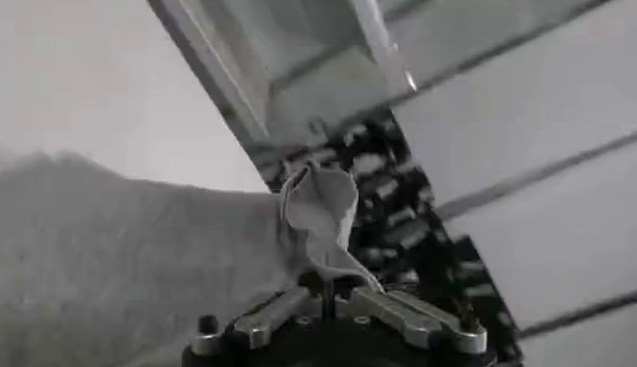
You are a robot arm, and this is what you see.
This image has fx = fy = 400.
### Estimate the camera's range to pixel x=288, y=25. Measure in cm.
About 122.7 cm

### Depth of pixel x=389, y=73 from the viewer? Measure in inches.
About 38.4 in

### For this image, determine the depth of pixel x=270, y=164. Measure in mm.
About 930 mm

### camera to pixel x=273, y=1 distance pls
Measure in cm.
About 118.2 cm

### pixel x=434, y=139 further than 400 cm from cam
No

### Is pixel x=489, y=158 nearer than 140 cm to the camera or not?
No

